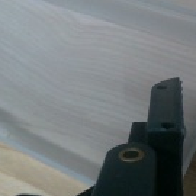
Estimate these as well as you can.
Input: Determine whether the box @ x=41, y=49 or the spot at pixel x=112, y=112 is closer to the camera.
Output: spot at pixel x=112, y=112
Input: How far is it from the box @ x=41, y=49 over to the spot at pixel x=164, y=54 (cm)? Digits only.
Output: 6.2
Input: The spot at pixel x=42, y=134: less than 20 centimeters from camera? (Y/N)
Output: Y
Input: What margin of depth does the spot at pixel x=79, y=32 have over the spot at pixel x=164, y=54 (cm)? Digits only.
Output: 2.8
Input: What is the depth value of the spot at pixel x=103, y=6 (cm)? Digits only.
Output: 13.6
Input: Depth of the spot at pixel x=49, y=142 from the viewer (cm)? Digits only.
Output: 13.1
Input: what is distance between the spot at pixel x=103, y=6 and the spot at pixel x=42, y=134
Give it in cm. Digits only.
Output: 5.8
